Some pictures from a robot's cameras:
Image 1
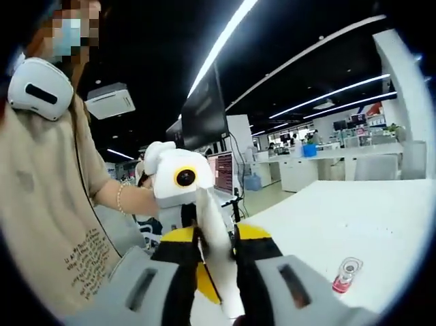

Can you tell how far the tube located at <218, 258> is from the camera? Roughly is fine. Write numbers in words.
Nine centimetres.
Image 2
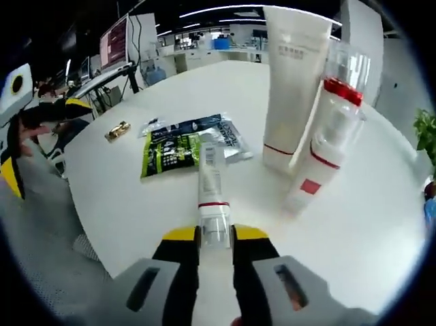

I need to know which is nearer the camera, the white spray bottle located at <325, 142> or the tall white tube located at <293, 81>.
The white spray bottle.
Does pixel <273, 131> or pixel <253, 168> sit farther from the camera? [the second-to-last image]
Pixel <273, 131>.
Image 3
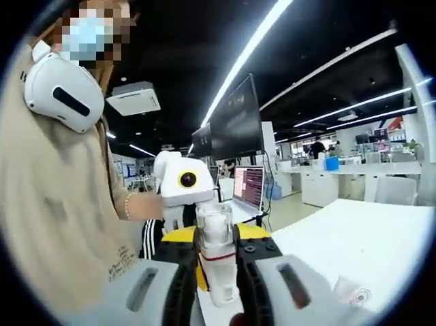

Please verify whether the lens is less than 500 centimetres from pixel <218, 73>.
Yes.
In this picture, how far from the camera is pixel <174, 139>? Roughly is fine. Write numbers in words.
Five hundred nineteen centimetres.
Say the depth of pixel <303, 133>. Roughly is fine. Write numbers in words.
Four hundred seventy-five centimetres.
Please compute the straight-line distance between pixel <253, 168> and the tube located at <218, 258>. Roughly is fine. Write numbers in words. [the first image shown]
Three hundred ninety-five centimetres.
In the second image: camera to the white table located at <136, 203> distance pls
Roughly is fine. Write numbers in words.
Fifteen centimetres.
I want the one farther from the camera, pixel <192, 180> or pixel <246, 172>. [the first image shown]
Pixel <246, 172>.
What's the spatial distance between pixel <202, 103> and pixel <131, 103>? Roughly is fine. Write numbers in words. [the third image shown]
One hundred sixty-six centimetres.
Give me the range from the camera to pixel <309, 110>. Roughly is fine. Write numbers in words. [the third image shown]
Three hundred fifty-nine centimetres.
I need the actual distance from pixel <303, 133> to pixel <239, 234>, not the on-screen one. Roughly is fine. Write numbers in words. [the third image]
Five hundred eighty-five centimetres.
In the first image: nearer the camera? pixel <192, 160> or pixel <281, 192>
Pixel <192, 160>.
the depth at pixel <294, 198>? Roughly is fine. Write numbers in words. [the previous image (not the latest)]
Twelve centimetres.
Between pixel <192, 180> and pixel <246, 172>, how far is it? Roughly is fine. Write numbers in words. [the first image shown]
Four hundred eleven centimetres.
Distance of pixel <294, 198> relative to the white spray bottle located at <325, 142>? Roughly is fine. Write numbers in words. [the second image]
Six centimetres.
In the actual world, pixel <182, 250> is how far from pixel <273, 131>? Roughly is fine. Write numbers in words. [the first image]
Five hundred eighty-nine centimetres.
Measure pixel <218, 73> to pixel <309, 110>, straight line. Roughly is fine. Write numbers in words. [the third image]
Three hundred twenty-three centimetres.
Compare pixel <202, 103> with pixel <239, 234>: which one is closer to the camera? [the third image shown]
Pixel <239, 234>.
